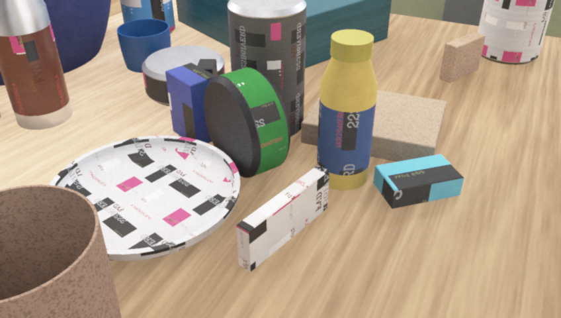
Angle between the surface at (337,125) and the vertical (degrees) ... 0
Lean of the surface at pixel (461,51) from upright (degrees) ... 0
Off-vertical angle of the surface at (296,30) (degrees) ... 0
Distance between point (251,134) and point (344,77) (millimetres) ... 79
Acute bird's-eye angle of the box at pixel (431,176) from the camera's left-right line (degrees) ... 16
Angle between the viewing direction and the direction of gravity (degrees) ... 56
